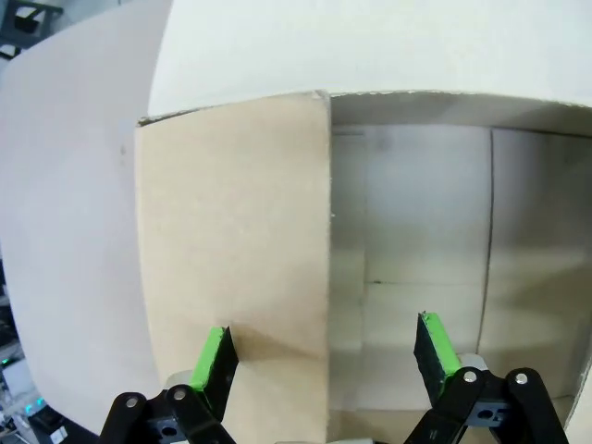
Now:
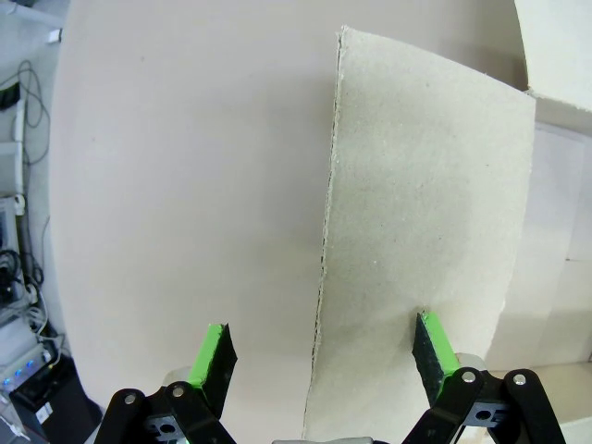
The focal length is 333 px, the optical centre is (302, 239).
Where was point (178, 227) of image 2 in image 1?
[56, 263]
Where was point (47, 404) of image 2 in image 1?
[62, 428]
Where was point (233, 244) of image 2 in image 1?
[83, 275]
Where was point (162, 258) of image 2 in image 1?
[53, 286]
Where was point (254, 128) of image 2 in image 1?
[81, 187]
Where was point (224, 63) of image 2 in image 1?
[64, 141]
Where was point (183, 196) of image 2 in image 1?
[55, 241]
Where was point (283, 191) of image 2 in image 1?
[101, 234]
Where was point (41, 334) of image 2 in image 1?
hidden
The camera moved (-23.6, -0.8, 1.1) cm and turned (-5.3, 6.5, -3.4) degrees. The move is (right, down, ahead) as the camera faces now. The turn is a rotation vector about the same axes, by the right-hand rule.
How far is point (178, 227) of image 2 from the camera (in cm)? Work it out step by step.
In image 1: (56, 263)
Lens distortion: too large to triangulate
Depth ≈ 30.0 cm
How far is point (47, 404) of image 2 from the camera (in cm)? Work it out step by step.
In image 1: (62, 428)
Lens distortion: too large to triangulate
Depth ≈ 126.9 cm
